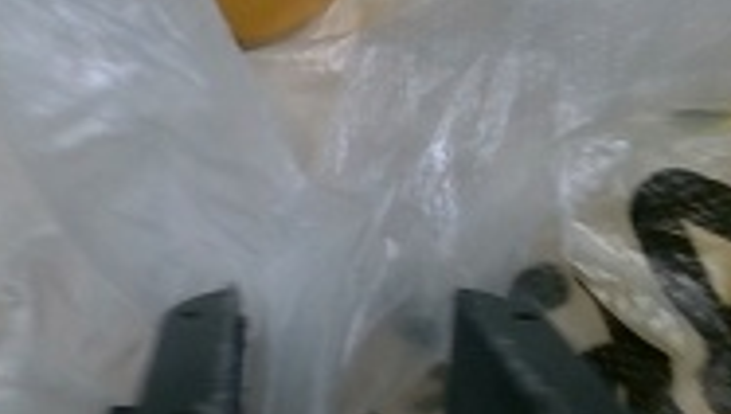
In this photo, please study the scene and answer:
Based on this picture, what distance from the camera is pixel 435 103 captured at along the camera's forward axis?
0.118 m

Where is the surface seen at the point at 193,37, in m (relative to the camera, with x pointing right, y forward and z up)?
(-0.023, 0.112, 0.022)

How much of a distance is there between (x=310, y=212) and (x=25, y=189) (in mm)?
38

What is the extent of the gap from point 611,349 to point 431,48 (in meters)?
0.050

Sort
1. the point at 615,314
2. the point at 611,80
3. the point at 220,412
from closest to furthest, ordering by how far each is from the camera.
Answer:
the point at 220,412, the point at 615,314, the point at 611,80

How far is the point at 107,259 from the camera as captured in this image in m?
0.102

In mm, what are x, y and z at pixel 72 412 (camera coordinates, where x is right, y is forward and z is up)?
(-35, 97, -24)

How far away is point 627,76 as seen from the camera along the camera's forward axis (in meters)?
0.134

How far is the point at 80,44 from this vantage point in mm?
111

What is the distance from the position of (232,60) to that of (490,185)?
0.037 m

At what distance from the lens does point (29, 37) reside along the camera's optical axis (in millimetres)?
111

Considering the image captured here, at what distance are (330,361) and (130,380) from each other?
0.024m

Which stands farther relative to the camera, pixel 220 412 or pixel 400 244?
pixel 400 244

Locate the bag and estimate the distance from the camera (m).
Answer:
[33,173], 0.106 m

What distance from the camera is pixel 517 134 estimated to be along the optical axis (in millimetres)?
113

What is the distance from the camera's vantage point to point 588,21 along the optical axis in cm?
13.7

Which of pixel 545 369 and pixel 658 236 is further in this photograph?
pixel 658 236

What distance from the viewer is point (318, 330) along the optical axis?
98 mm
